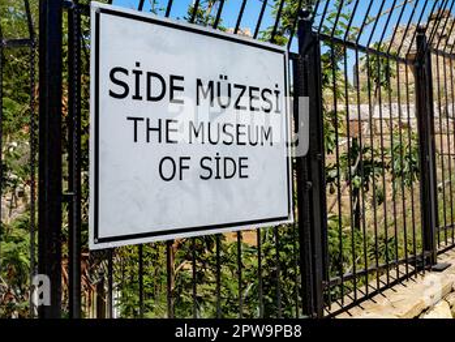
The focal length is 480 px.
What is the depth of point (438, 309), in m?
3.05
